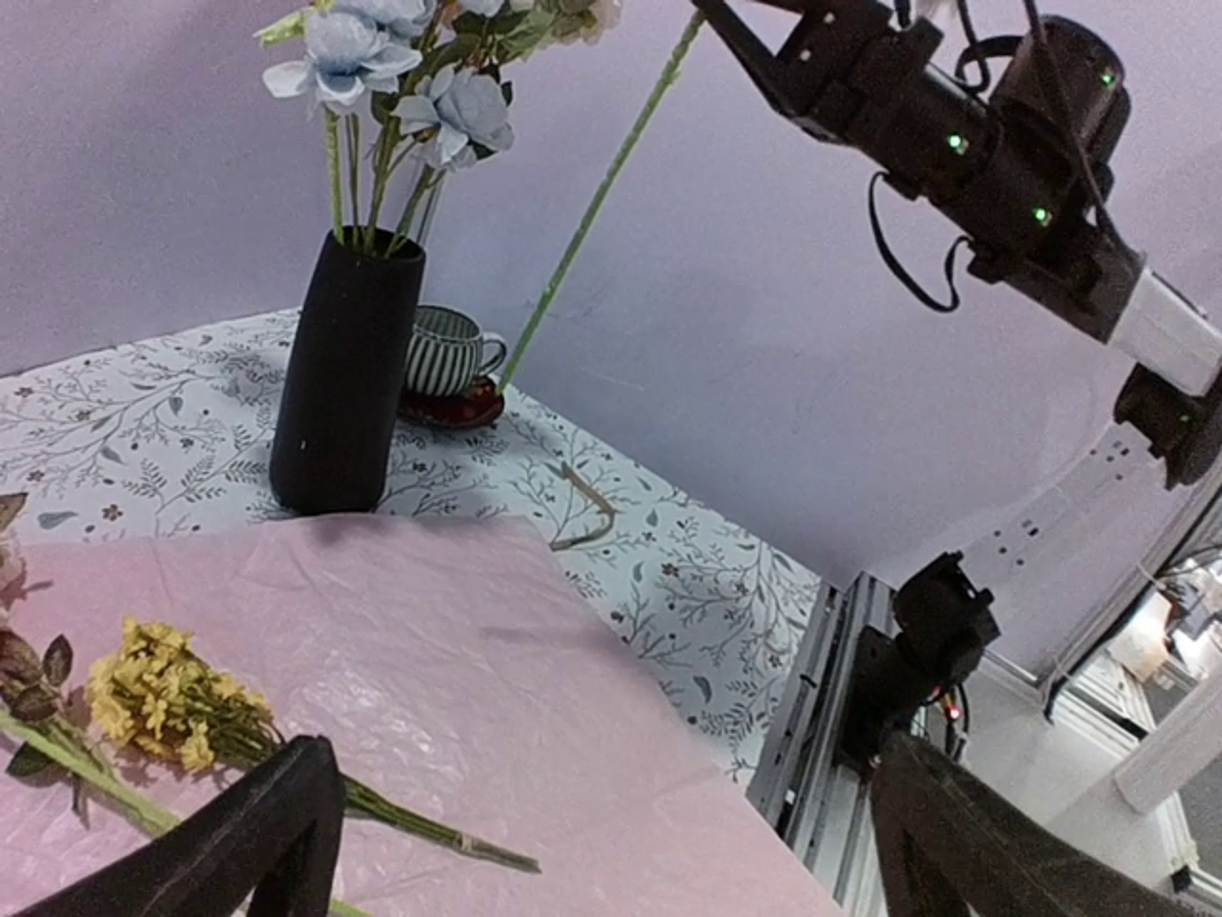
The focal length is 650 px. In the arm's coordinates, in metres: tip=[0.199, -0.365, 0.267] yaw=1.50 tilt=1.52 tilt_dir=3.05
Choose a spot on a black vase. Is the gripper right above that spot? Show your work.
Black vase: pixel (354, 329)
Spot straight below the gripper: below the image
Offset right in the image ≈ -0.140 m
Offset up in the image ≈ 0.332 m
Image right, in the arm's axes = (cos(yaw), sin(yaw)) = (cos(1.50), sin(1.50)) = (0.071, 0.997)
Image up, in the arm's axes = (-sin(yaw), cos(yaw)) = (-0.997, 0.071)
Move = offset right × image right + offset up × image up = -0.140 × (0.071, 0.997) + 0.332 × (-0.997, 0.071) = (-0.341, -0.116) m
Goal = tip + move = (0.199, -0.365) + (-0.341, -0.116) = (-0.142, -0.481) m
Distance to move = √((-0.341)² + (-0.116)²) = 0.360 m
Lined up (within 0.02 m)? 0.360 ≥ 0.02, so no
